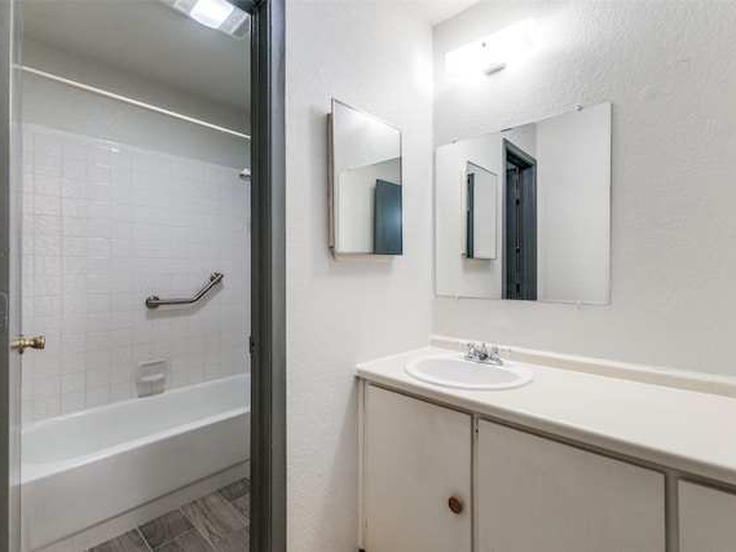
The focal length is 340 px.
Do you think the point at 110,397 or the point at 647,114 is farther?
the point at 110,397

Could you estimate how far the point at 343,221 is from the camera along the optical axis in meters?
1.31

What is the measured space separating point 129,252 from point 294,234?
1.56 metres

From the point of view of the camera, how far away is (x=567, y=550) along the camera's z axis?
0.86 m

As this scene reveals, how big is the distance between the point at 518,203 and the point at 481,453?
3.45 ft

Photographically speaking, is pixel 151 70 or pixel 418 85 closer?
pixel 418 85

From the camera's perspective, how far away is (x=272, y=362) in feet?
3.68

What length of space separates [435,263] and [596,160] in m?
0.82

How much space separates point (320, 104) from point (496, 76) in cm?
88

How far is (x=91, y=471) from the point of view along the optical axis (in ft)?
4.80

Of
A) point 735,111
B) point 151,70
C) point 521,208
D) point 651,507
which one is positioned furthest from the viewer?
point 151,70

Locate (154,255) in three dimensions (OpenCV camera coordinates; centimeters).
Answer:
(-140, -14, 225)

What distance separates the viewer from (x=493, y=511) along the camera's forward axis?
39.1 inches

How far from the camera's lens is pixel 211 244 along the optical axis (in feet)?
8.30

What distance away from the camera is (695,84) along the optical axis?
3.58 feet

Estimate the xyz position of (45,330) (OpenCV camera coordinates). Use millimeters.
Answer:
(-1726, 291, 1860)

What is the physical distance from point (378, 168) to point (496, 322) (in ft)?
2.92

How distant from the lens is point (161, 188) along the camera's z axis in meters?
2.28

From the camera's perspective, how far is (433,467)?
1130 millimetres

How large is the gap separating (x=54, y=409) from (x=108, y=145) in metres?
1.53

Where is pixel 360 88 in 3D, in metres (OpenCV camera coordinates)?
(-0.03, -0.78, 1.41)

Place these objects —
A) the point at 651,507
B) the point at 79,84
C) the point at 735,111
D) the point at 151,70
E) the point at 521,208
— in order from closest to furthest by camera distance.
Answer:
the point at 651,507, the point at 735,111, the point at 521,208, the point at 79,84, the point at 151,70
